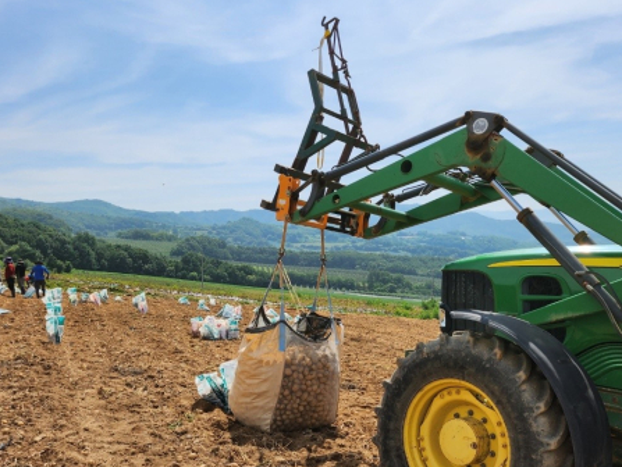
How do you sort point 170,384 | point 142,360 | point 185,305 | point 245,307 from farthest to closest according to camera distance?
point 245,307 → point 185,305 → point 142,360 → point 170,384

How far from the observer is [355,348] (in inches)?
451

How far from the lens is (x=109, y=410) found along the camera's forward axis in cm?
581

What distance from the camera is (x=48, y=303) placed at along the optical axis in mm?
10961

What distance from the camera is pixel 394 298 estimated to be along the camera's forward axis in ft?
191

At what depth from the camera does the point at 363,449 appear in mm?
4918

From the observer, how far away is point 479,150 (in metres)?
3.67

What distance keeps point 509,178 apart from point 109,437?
12.7 ft

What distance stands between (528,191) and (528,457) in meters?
1.55

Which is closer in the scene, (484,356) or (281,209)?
(484,356)

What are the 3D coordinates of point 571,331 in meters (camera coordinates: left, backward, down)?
(-1.64, -3.65, 0.62)

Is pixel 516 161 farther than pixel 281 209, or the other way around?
pixel 281 209

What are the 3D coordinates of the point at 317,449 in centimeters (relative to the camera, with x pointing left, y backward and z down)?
(-6, -487, 182)

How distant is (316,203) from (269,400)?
1.80 meters

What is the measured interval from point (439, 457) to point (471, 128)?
208cm

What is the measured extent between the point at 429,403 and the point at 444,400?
137mm

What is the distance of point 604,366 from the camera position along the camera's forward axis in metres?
3.47

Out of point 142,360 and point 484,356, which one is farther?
point 142,360

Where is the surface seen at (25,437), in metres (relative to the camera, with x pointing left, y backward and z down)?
(2.35, -4.81, 1.68)

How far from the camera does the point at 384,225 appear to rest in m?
5.11

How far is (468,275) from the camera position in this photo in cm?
436

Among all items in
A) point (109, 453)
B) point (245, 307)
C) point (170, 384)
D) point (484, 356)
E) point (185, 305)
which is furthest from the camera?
point (245, 307)

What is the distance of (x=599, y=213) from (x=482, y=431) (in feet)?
4.68
